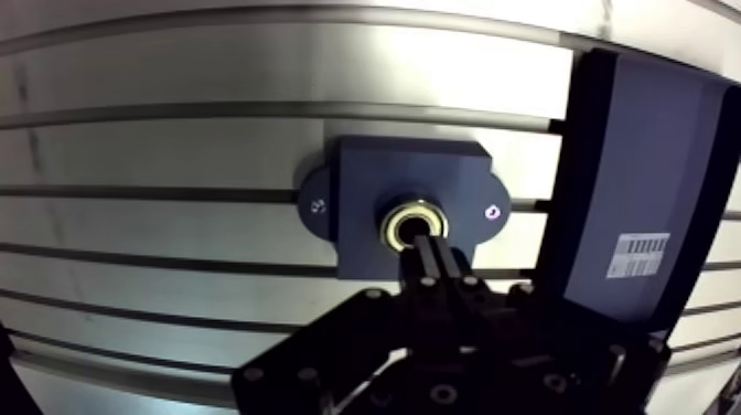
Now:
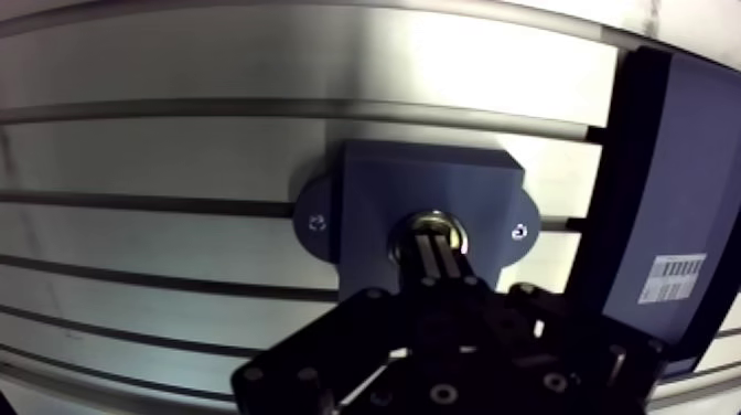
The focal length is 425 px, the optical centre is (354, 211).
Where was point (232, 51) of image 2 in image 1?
[240, 61]
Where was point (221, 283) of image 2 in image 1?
[230, 263]
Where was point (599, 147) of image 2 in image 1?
[559, 137]
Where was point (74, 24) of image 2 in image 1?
[99, 37]
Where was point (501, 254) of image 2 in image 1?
[476, 232]
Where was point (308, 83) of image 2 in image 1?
[305, 88]
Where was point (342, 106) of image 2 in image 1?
[335, 107]
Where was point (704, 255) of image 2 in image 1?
[667, 234]
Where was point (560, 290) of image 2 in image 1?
[532, 266]
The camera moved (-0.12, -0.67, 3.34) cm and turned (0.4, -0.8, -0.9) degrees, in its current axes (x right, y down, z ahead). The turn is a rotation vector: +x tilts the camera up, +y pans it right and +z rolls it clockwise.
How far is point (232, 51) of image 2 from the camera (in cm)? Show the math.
Match in image 1: (240, 61)
Lens distortion: too large to triangulate
Depth ≈ 16.6 cm
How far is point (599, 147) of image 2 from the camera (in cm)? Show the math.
Match in image 1: (559, 137)
Lens distortion: too large to triangulate
Depth ≈ 18.2 cm
